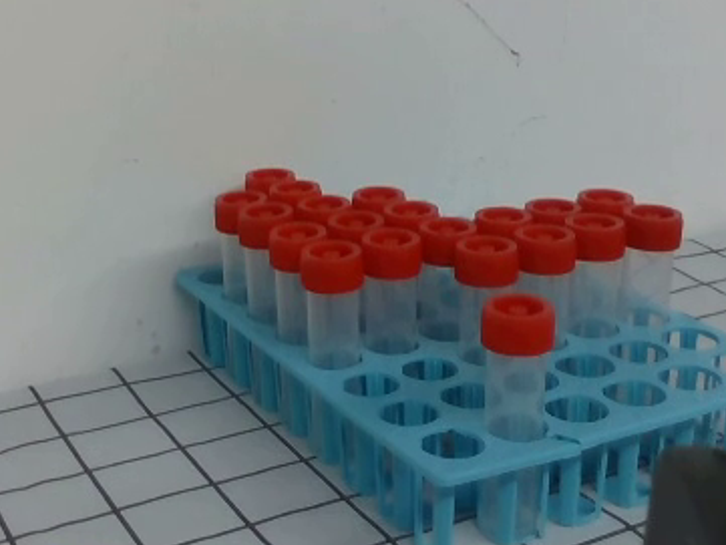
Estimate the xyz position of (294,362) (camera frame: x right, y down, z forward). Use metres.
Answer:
(-0.033, 0.043, 0.586)

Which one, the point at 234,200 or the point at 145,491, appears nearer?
the point at 145,491

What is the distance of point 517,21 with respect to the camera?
0.747 metres

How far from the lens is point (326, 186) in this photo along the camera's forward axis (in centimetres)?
71.9

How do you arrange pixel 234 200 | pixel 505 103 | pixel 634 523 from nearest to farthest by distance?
pixel 634 523, pixel 234 200, pixel 505 103

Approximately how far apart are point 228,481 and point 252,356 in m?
0.091

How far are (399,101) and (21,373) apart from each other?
0.879 feet

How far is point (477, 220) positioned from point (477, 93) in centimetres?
15.6

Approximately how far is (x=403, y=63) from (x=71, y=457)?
29.6cm

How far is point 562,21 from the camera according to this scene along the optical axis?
0.764m

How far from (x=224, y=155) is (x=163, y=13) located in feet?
0.293

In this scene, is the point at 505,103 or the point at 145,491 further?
the point at 505,103

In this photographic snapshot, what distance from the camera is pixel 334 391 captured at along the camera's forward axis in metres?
0.559

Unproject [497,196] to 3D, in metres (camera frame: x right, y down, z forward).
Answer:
(0.086, -0.049, 0.788)

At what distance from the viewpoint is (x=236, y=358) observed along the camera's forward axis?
672mm

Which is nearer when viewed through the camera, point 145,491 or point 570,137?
point 145,491

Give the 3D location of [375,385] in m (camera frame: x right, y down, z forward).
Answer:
(0.006, 0.053, 0.574)

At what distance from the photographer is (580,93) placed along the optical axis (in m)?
0.792

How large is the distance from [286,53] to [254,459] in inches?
8.93

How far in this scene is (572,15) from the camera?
76.7 centimetres

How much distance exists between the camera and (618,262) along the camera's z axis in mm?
615

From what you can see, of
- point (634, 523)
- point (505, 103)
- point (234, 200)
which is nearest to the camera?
point (634, 523)

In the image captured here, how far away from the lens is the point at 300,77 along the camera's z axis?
0.684m
